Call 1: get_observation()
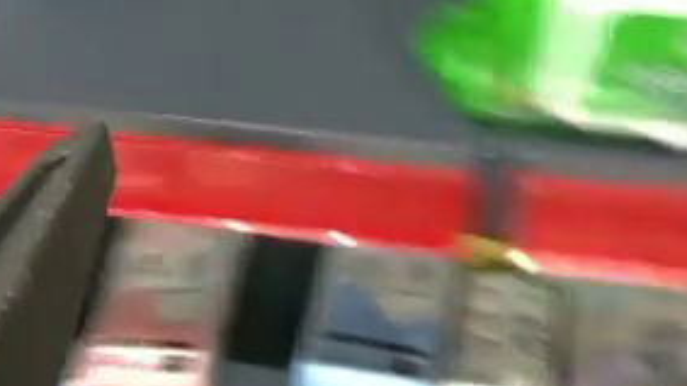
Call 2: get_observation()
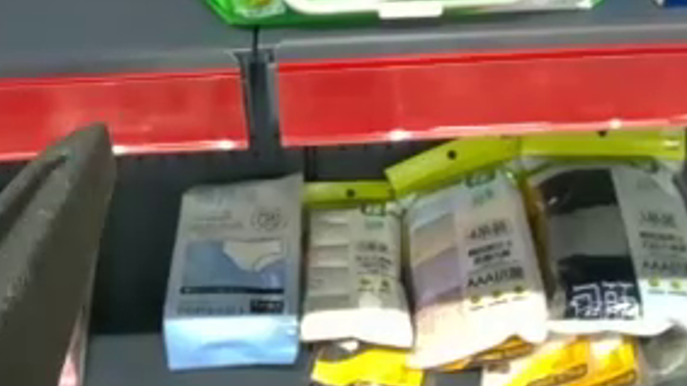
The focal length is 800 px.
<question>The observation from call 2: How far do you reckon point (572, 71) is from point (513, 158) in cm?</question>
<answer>38.7 cm</answer>
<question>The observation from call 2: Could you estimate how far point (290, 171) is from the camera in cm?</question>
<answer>79.1 cm</answer>
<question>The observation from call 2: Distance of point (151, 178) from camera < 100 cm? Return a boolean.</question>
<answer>true</answer>
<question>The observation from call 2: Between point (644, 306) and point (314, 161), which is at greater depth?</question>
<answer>point (314, 161)</answer>
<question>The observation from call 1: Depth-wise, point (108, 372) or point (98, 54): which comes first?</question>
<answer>point (98, 54)</answer>
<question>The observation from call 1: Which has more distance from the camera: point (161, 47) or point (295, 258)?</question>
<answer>point (295, 258)</answer>
